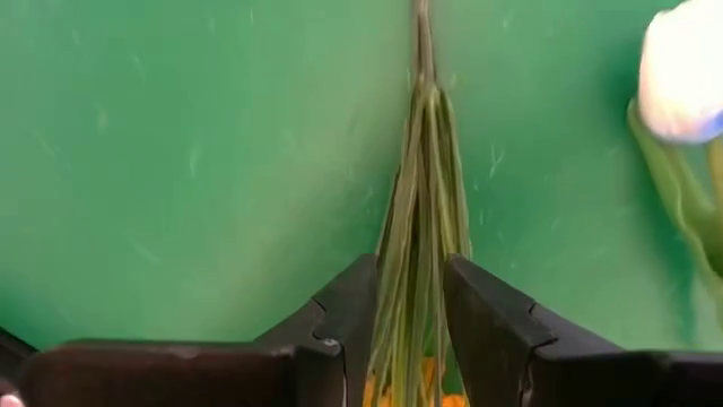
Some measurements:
| the yellow-orange flower stems at (420, 226) L/R | right |
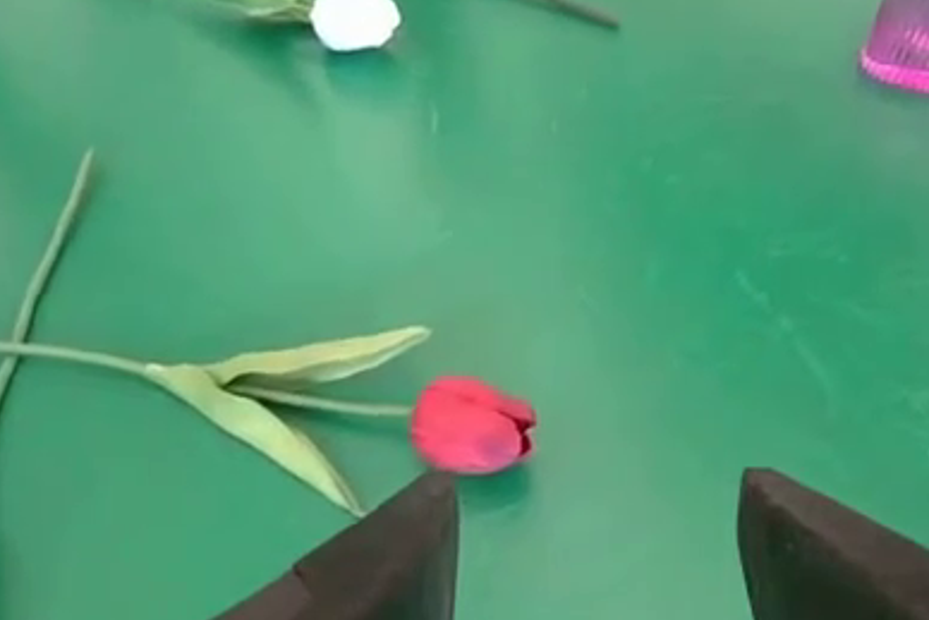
| the red bud L/R | left |
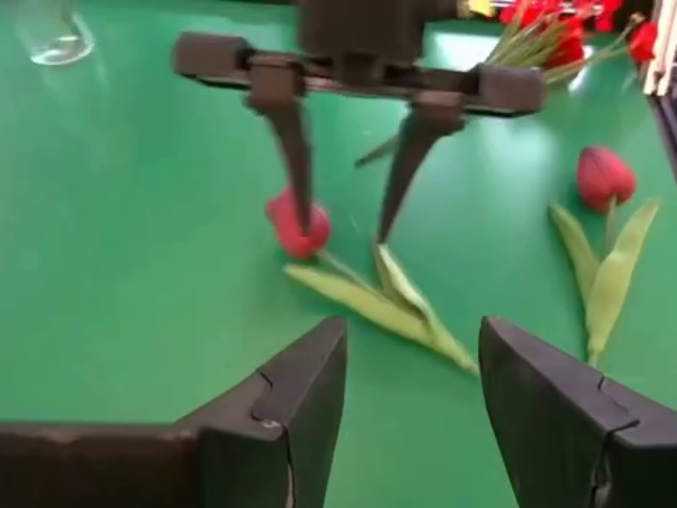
| the bud at (298, 246) L/R | left |
